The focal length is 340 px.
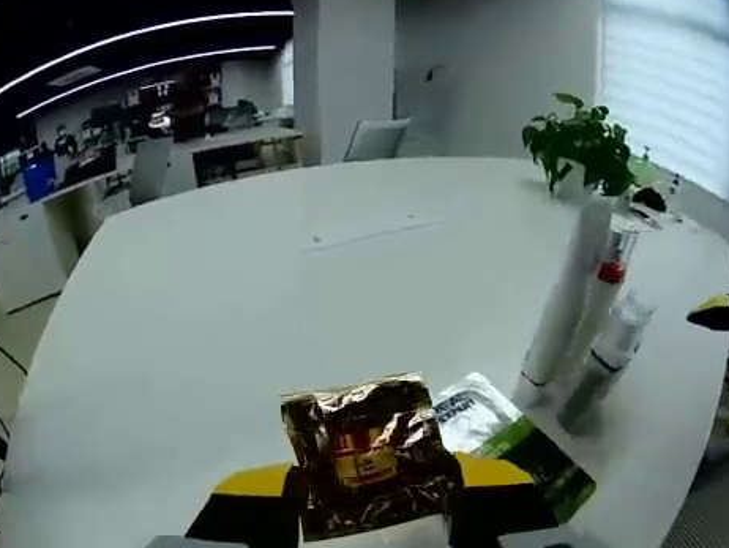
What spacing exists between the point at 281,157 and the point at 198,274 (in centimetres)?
296.6

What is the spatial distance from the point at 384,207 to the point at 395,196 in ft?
0.274

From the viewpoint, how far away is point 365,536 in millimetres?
169

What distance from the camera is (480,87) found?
100.35 inches

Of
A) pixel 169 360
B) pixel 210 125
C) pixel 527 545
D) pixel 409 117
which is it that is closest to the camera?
pixel 527 545

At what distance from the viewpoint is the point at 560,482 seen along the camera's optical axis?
0.608ft

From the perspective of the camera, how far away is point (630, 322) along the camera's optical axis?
174 mm

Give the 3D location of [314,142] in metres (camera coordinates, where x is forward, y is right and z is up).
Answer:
(2.792, -0.437, 1.172)

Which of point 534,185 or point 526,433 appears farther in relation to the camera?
point 534,185

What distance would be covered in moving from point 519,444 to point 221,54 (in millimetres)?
6180

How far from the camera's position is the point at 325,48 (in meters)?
2.318

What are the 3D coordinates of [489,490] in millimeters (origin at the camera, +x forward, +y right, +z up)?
(73, 35, -59)

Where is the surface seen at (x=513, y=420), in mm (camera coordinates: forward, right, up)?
(241, 127, -121)

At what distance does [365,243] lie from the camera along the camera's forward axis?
0.541 m

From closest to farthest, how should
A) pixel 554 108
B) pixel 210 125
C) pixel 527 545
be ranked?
pixel 527 545
pixel 554 108
pixel 210 125

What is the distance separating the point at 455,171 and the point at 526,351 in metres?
0.876

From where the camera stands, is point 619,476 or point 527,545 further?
point 619,476

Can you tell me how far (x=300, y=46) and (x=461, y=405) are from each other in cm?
325.0

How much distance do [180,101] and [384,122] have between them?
2605 mm

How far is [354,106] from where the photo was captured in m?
2.733

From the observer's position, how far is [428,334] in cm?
34.9

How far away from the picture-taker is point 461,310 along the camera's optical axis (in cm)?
38.6

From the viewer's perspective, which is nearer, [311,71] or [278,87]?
[311,71]
